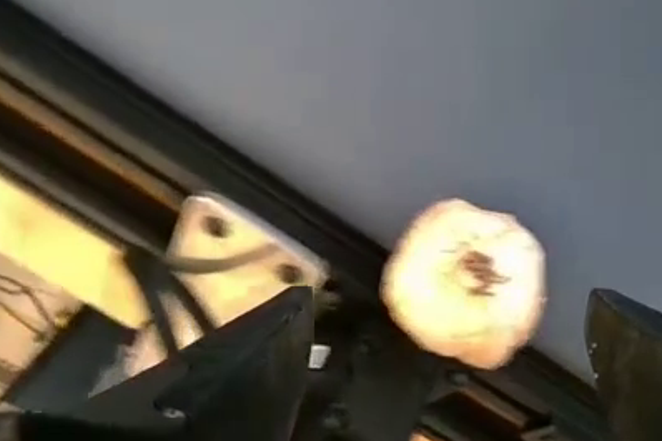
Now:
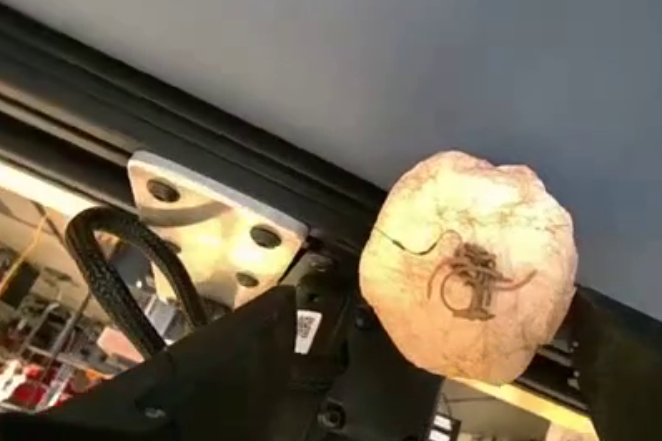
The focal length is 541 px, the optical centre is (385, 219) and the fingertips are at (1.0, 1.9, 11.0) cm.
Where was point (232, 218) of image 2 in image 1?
[268, 254]
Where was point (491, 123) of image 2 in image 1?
[485, 175]
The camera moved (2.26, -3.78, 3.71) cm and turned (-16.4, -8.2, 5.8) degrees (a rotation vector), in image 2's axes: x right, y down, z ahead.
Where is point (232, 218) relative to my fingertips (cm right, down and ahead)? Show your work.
Match in image 1: (268, 254)
Lens distortion: small
Corrected for the turn = (268, 254) rotated by (16.4, 8.2, -5.8) degrees = (342, 106)
Parallax in y = 106 - 218 = -112 px
Pixels from centre = 106 - 219 = -113 px
Depth = (focal length * move down - pixels from centre * move ahead) / parallax = (541 * (-3.78) - (-113) * 3.71) / (-112) = (-2044.98 - (-419.23)) / (-112) = -1625.75 / (-112) = 14.5 cm
Right of the camera = (x - centre x) * depth / focal length = (232 - 385) * 14.5 / 541 = -4.1 cm
Down from the camera = (y - centre y) * depth / focal length = (218 - 219) * 14.5 / 541 = 0.0 cm
Offset = (right, down, depth) - fingertips = (-4.1, 0.0, 14.5) - (1.0, 1.9, 11.0) = (-5.1, -1.9, 3.5) cm
Between the fingers? no
